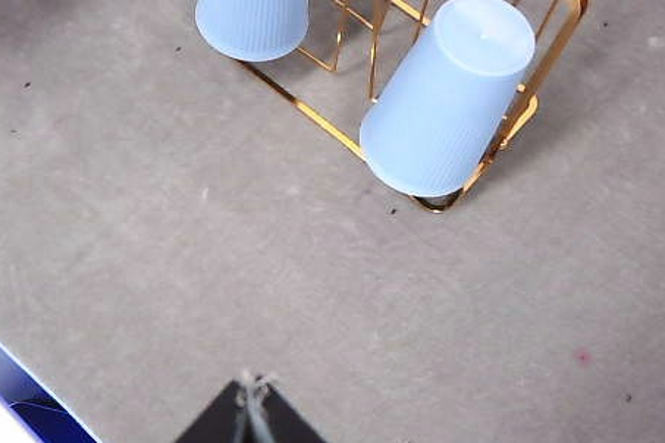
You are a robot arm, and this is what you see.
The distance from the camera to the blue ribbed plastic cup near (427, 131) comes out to 385mm.
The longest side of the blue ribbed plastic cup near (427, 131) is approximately 124mm.
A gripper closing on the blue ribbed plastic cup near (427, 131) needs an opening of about 66mm.
